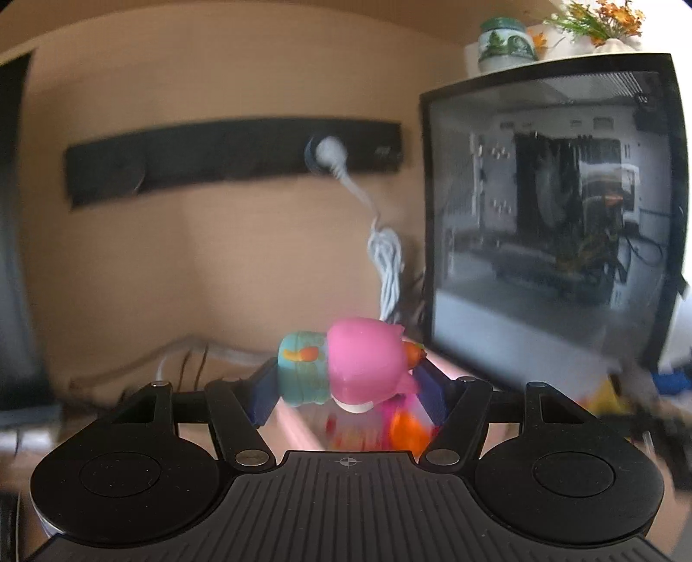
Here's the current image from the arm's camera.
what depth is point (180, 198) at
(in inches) 14.7 in
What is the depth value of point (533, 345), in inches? 13.0 in
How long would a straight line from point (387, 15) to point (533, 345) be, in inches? 22.1 in
